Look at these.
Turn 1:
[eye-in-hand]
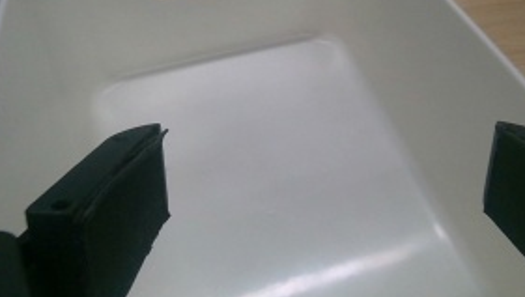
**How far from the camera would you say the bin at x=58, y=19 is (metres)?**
0.244 m.

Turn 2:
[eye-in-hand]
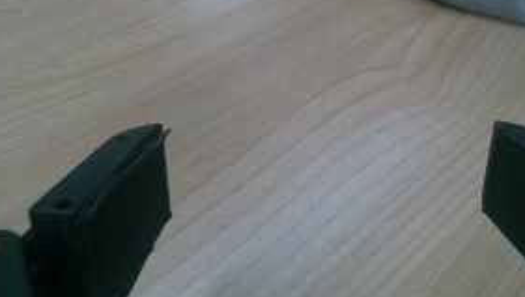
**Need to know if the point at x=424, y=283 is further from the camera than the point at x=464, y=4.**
no

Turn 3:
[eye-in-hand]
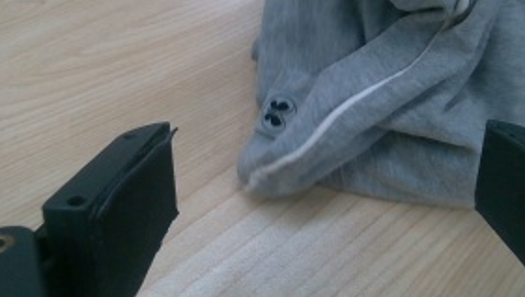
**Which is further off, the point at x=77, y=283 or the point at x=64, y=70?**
Probably the point at x=64, y=70.

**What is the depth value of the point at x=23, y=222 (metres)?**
0.167 m or so.

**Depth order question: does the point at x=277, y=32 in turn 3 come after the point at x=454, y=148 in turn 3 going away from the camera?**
yes

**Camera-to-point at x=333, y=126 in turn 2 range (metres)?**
Close to 0.189 m.

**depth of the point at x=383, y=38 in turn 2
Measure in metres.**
It's roughly 0.216 m from the lens.

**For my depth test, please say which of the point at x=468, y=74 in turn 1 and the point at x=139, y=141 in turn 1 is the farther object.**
the point at x=468, y=74 in turn 1

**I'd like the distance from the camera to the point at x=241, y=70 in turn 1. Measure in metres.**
It's 0.292 m away.

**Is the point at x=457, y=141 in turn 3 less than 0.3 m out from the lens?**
yes

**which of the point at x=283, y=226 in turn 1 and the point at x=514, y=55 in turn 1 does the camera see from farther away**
Probably the point at x=514, y=55 in turn 1.

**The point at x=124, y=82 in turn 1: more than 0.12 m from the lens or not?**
yes

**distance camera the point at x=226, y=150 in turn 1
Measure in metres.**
I'd estimate 0.256 m.

